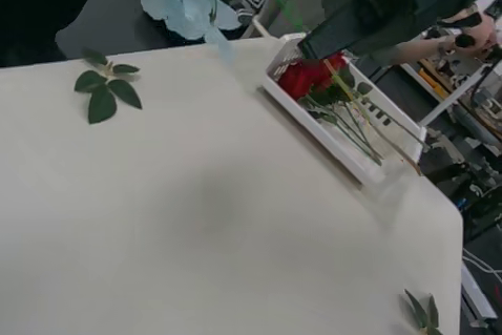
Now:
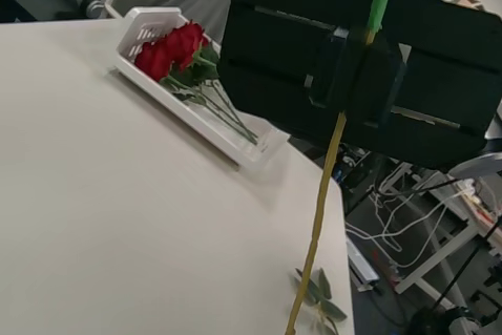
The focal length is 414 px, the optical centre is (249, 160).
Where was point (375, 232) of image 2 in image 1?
[499, 266]
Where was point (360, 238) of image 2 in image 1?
[480, 270]
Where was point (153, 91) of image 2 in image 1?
[293, 110]
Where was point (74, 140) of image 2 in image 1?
[228, 150]
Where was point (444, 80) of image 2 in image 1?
out of view
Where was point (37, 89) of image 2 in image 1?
[203, 105]
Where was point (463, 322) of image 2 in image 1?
out of view
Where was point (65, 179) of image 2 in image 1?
[221, 183]
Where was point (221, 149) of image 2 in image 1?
[347, 168]
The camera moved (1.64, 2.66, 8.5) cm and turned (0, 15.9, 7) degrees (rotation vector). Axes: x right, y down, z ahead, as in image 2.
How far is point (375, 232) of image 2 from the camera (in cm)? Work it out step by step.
Match in image 1: (499, 266)
Lens distortion: small
With the camera's turn undone = (499, 266) rotated by (0, -15.9, -7) degrees = (371, 233)
Parallax in x = 371 - 375 = -4 px, too small to triangulate
Depth ≈ 345.1 cm
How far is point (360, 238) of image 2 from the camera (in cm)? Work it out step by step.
Match in image 1: (480, 270)
Lens distortion: small
With the camera's turn undone = (480, 270) rotated by (0, -15.9, -7) degrees = (357, 239)
Parallax in x = 357 - 360 = -3 px, too small to triangulate
Depth ≈ 312.7 cm
